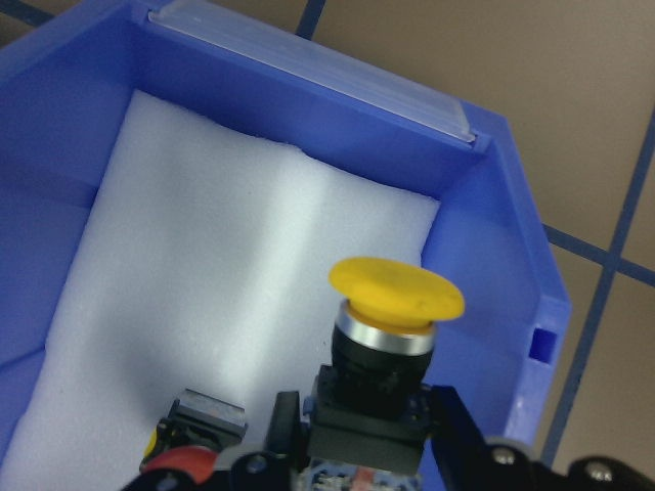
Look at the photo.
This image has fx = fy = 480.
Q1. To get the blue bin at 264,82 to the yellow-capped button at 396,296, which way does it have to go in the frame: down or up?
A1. down

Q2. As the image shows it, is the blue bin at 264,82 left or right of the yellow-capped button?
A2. left

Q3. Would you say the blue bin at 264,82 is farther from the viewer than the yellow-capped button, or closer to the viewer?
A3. farther

